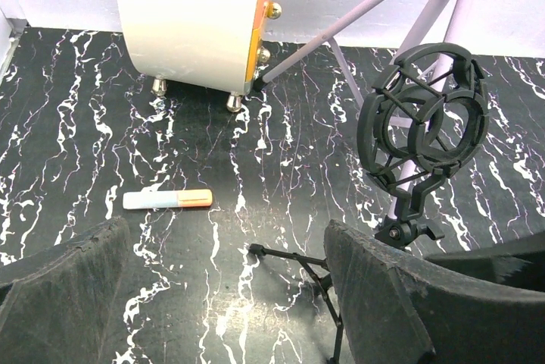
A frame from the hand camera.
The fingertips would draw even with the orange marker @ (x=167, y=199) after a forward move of one hundred eighty-four millimetres.
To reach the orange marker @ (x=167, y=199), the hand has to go left.
